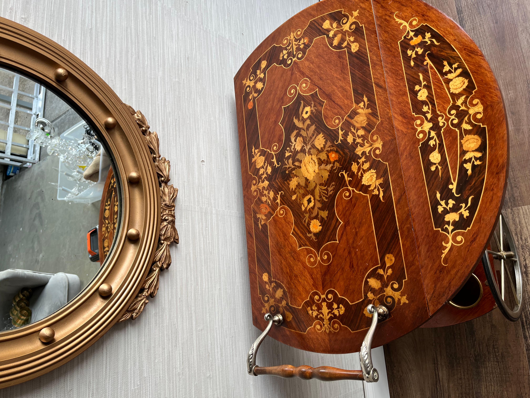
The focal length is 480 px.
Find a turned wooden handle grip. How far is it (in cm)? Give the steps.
Pixel: (310, 372)
Edges: (254, 369), (362, 375)
Apparent size = sqrt((362 - 254)**2 + (375 - 369)**2) = 108 px
Physical size ~ 22.0 cm
Distance = focal length * physical size / apparent size = 480 * 22.0 / 108 = 97.8 cm
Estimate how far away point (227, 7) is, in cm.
143.1
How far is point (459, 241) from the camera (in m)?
0.864
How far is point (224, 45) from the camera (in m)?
1.386
